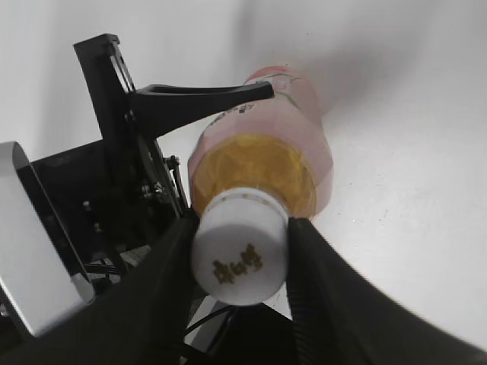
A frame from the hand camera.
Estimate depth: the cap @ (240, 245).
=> 4.3 in
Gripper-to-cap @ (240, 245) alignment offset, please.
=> 0.0 in to the left; 0.3 in up
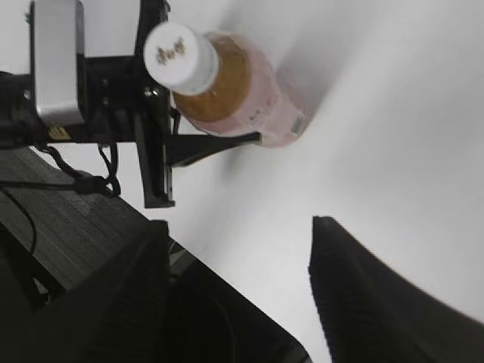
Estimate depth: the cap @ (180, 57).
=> 7.0 in
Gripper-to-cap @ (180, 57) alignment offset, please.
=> 1.1 in to the left; 1.9 in up
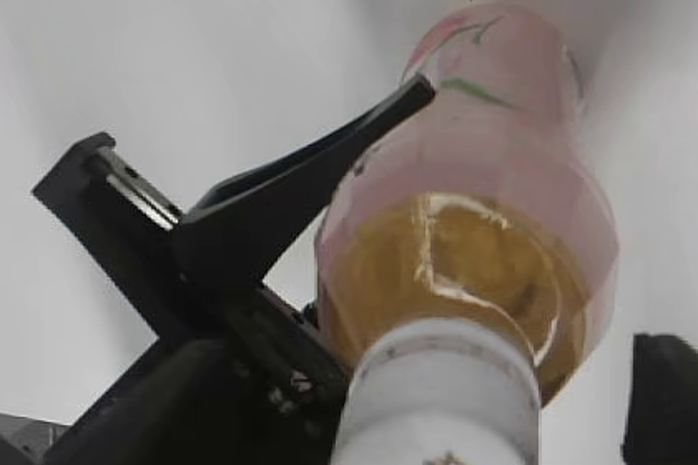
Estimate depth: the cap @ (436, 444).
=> 4.6 in
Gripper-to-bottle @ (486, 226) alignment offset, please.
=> 0.4 in to the right; 0.5 in up
